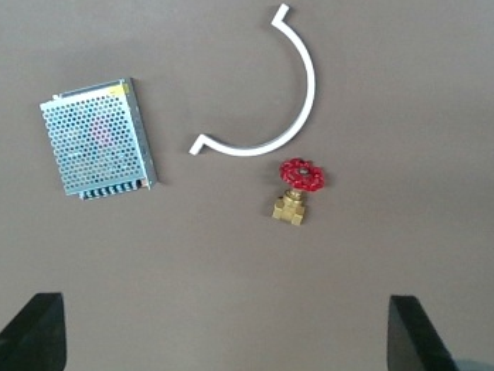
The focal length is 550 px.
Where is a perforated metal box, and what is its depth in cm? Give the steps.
Pixel: (94, 122)
Edges: (84, 89), (112, 193)
Span in pixels = √((112 − 84)² + (193 − 89)²) = 108 px
True span ≈ 12.3 cm
Depth = focal length × true span ÷ span in pixels = 550 × 12.3 ÷ 108 = 62.6 cm
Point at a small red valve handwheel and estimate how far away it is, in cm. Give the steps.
Pixel: (299, 172)
Edges: (281, 169), (323, 181)
Span in pixels = √((323 − 281)² + (181 − 169)²) = 44 px
True span ≈ 4.9 cm
Depth = focal length × true span ÷ span in pixels = 550 × 4.9 ÷ 44 = 61.2 cm
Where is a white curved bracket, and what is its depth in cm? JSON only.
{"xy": [279, 26], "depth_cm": 60.3}
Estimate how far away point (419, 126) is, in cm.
63.0
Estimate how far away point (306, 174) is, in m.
0.62
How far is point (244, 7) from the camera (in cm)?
62.2
